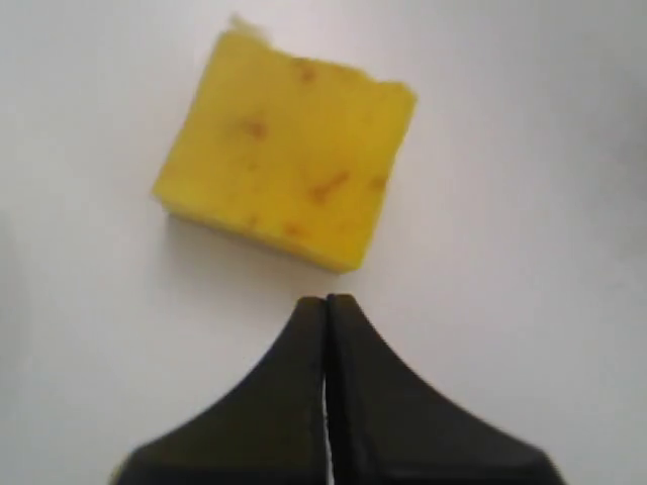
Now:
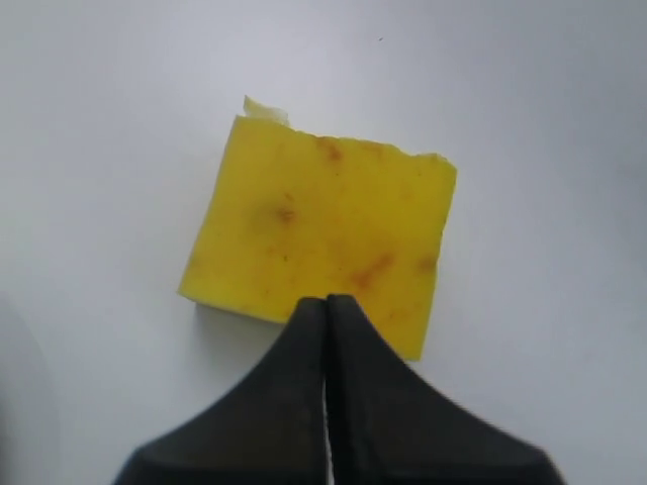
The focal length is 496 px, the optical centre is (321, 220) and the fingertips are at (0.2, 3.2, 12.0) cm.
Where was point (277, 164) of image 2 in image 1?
[254, 81]
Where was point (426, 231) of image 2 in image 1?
[381, 154]
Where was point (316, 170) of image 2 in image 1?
[290, 89]
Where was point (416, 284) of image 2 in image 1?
[366, 200]
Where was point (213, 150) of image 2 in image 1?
[188, 68]
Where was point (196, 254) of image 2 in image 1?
[171, 161]
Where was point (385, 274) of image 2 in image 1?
[340, 190]
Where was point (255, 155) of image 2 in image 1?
[233, 71]
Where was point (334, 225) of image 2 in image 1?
[300, 142]
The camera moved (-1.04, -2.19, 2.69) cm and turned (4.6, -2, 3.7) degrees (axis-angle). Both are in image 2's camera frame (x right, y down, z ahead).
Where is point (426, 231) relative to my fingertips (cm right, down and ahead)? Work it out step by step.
In image 1: (381, 154)
Lens distortion: small
With the camera's turn undone = (381, 154) rotated by (-4.6, 2, -3.7) degrees = (395, 190)
Shift in y = 190 - 231 = -41 px
Pixels from centre = 190 - 220 = -30 px
Depth = (focal length * move down - pixels from centre * move ahead) / shift = (496 * (-2.19) - (-30) * 2.69) / (-41) = (-1086.24 - (-80.7)) / (-41) = -1005.54 / (-41) = 24.5 cm
Right of the camera = (x - centre x) * depth / focal length = (426 - 321) * 24.5 / 496 = 5.2 cm
Down from the camera = (y - centre y) * depth / focal length = (231 - 220) * 24.5 / 496 = 0.5 cm
From the fingertips = (right, down, depth) - fingertips = (5.2, 0.5, 24.5) - (0.2, 3.2, 12.0) = (5.0, -2.7, 12.5) cm
Would closing now pinch that exact spot? no
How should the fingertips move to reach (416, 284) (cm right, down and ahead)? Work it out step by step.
In image 1: (366, 200)
Lens distortion: small
With the camera's turn undone = (366, 200) rotated by (-4.6, 2, -3.7) degrees = (383, 236)
Shift in y = 236 - 284 = -48 px
Pixels from centre = 236 - 220 = 16 px
Depth = (focal length * move down - pixels from centre * move ahead) / shift = (496 * (-2.19) - 16 * 2.69) / (-48) = (-1086.24 - 43.04) / (-48) = -1129.28 / (-48) = 23.5 cm
Right of the camera = (x - centre x) * depth / focal length = (416 - 321) * 23.5 / 496 = 4.5 cm
Down from the camera = (y - centre y) * depth / focal length = (284 - 220) * 23.5 / 496 = 3.0 cm
From the fingertips = (right, down, depth) - fingertips = (4.5, 3.0, 23.5) - (0.2, 3.2, 12.0) = (4.3, -0.2, 11.5) cm
Would closing now pinch that exact spot? no
